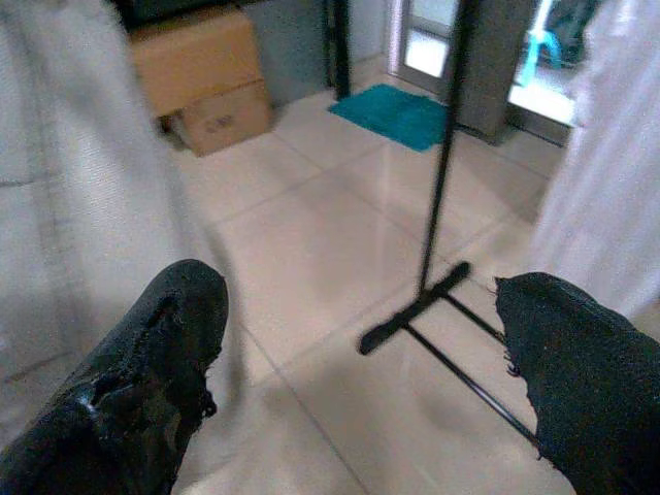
Say the depth of the spot at <356, 447>. A rough figure will do.
84 centimetres
Camera distance of the spot at <342, 336>? A rough figure will do.
102 centimetres
I'd like to know the distance between the spot at <342, 336> and the spot at <348, 410>. A rough figure will do.
18 centimetres
Checking: how far is the spot at <648, 240> from my camera right now? A rough figure will do.
45 centimetres
How far is the spot at <348, 410> from me, looking through this camera? A rough figure will do.
89 centimetres
Give the 3D distance separating the spot at <648, 240> and the spot at <452, 126>. A rough figure will do.
35 centimetres
The spot at <592, 326> is less than 4 centimetres from camera, true? Yes or no?
no
Is the spot at <452, 126> less than 100 centimetres away from where the picture was taken? Yes or no?
yes
